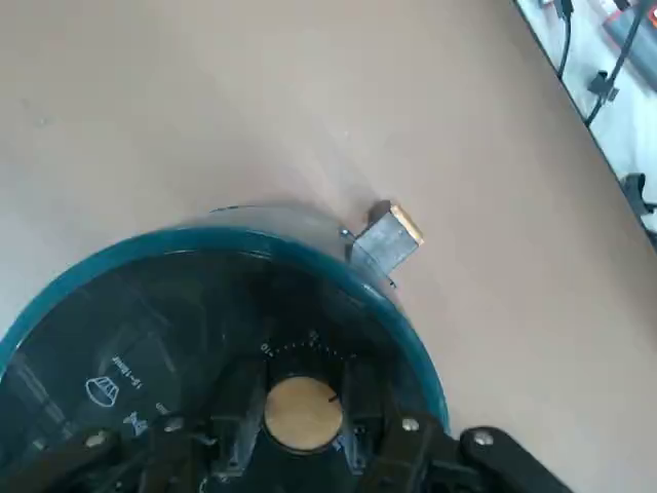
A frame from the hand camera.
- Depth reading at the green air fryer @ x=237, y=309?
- 16.6 cm
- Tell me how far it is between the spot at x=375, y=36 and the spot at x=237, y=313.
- 35.1 cm
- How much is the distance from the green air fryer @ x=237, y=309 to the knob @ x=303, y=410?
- 4.8 cm
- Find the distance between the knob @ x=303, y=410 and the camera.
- 15.2 cm
